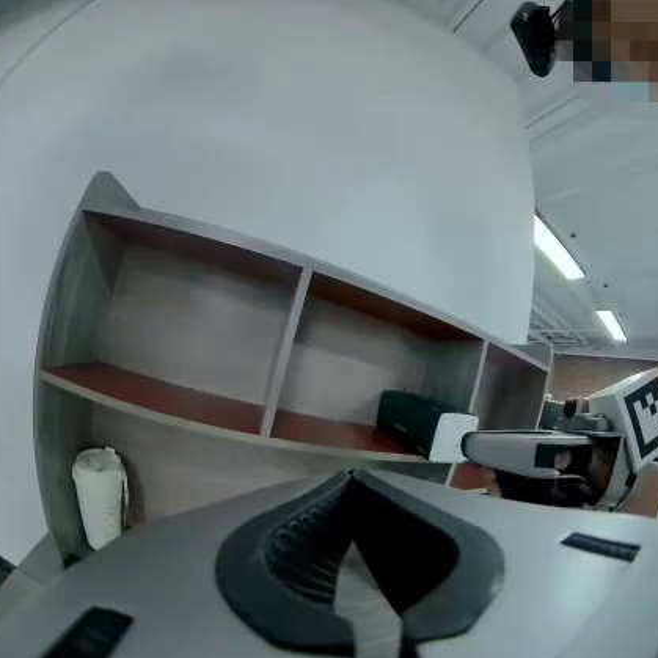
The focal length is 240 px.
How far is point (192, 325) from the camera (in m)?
0.341
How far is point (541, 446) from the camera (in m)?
0.142
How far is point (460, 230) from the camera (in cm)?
49.7
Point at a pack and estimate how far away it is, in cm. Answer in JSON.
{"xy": [429, 424], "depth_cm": 32.1}
